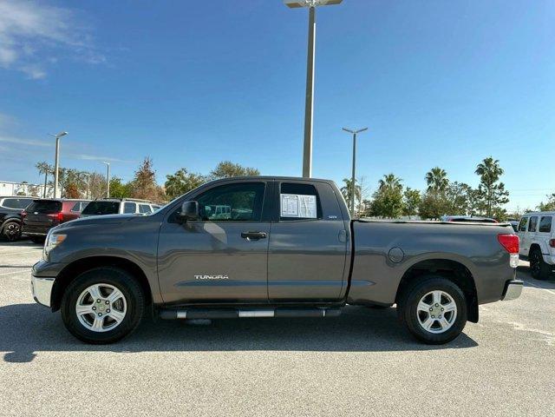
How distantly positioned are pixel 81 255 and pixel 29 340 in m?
1.13

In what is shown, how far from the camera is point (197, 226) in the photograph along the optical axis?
14.3 feet

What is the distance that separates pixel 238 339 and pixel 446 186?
66904 millimetres

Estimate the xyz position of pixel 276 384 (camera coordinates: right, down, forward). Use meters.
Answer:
(-0.01, 1.55, 3.43)

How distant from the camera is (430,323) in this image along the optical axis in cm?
453

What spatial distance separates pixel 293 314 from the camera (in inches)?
172

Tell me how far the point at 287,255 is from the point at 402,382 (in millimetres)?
1687

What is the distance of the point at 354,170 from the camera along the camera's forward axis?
28531mm

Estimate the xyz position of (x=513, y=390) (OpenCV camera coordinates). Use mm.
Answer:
(2087, 1604, 3430)

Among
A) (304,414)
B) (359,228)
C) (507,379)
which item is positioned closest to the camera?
(304,414)

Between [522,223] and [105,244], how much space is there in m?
12.3

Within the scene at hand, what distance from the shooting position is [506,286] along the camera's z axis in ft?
15.1

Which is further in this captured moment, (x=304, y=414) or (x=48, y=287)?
(x=48, y=287)

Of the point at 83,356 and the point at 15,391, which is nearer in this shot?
the point at 15,391

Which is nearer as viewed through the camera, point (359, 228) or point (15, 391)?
point (15, 391)

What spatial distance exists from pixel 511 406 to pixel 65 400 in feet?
11.7

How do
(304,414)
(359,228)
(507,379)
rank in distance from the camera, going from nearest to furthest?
1. (304,414)
2. (507,379)
3. (359,228)

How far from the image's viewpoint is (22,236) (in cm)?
1648

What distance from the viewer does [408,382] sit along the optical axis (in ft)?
11.6

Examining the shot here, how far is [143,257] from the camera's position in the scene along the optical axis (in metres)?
4.27

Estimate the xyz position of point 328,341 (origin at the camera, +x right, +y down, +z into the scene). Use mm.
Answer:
(596, 1564, 4562)

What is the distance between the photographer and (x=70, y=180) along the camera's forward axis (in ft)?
194

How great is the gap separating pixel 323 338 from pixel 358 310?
5.11ft
